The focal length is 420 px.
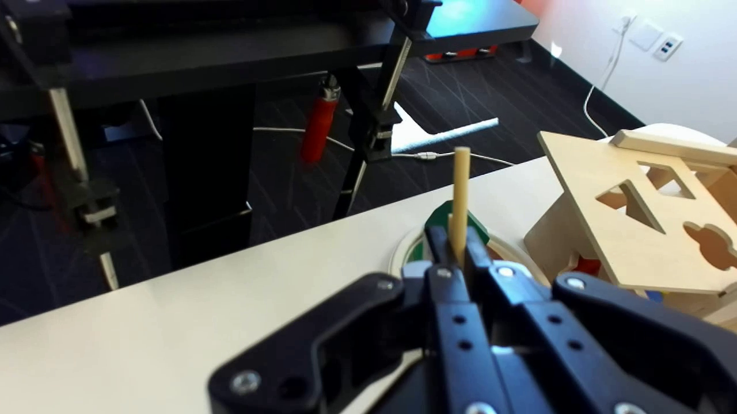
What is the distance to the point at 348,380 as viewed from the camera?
0.107 m

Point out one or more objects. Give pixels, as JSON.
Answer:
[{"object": "chopsticks", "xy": [462, 190]}]

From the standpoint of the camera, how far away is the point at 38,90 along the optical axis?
0.181 m

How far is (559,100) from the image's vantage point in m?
2.467

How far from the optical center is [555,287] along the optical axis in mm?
121

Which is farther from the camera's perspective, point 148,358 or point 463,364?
point 148,358

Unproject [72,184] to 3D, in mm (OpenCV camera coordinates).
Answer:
(-142, -11, 201)

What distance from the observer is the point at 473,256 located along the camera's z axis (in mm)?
141

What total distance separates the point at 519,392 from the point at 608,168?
10.61 inches

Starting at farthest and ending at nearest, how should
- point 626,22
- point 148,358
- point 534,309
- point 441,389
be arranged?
point 626,22 > point 148,358 > point 534,309 > point 441,389

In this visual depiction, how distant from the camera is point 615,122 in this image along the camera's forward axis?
8.169 ft

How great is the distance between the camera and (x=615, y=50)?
2424 mm

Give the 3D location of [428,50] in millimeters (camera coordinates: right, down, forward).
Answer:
(43, -122, 326)

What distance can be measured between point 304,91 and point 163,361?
1.681 m

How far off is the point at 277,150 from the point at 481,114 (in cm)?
108.2

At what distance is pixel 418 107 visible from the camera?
1980 mm

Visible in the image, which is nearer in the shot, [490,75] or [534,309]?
[534,309]

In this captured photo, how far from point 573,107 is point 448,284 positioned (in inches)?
105.11
